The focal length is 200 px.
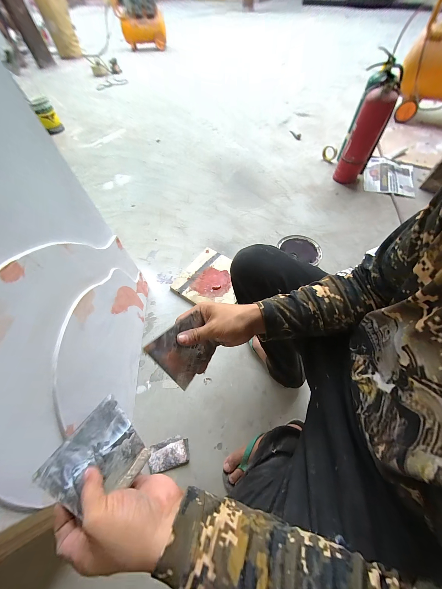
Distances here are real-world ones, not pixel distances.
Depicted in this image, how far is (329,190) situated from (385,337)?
1182mm

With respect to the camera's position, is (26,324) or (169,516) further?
(26,324)

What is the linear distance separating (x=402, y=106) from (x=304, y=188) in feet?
2.941

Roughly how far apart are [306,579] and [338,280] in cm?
35.4

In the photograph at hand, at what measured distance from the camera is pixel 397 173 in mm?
1163

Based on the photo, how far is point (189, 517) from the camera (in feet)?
0.681

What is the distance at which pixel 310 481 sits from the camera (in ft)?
0.966

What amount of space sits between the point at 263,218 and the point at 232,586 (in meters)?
1.177

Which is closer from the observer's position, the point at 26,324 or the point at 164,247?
the point at 26,324

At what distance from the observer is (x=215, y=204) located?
3.850 feet

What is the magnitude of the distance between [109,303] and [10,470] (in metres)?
0.364

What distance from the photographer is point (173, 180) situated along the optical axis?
1.266 meters

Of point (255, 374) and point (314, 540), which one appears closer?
point (314, 540)

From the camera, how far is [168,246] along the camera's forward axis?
39.73 inches

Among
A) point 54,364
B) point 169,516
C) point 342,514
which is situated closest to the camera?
point 169,516

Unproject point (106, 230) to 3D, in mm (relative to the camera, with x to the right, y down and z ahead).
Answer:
(-339, -188, 600)

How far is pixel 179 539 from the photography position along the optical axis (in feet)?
0.627

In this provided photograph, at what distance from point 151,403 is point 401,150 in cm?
191.6

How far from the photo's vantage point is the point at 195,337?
0.308 meters

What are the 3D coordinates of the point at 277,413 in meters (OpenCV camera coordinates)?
(0.180, 0.382, 0.652)

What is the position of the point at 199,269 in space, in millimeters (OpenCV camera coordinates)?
(-99, -115, 935)

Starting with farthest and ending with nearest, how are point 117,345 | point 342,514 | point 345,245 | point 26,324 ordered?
point 345,245 → point 117,345 → point 26,324 → point 342,514

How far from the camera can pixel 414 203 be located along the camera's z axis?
104.6 cm
